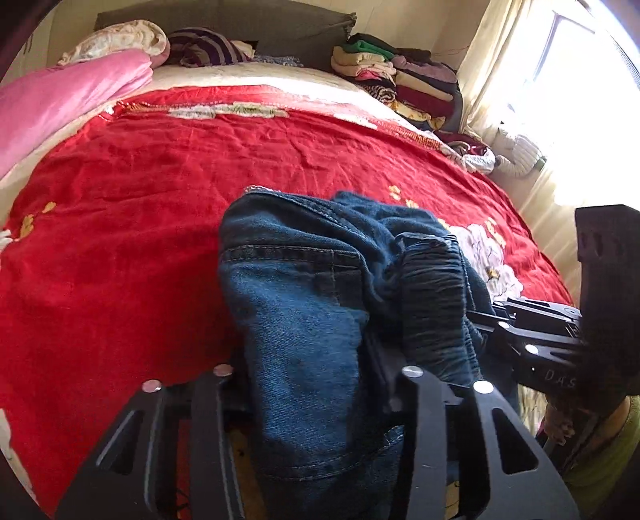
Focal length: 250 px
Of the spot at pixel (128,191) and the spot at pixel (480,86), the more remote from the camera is the spot at pixel (480,86).
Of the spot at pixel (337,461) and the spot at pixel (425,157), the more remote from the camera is the spot at pixel (425,157).
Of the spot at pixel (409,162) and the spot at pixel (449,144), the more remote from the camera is the spot at pixel (449,144).
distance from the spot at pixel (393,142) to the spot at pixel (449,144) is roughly 1.360 metres
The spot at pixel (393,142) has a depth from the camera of 0.404 metres.
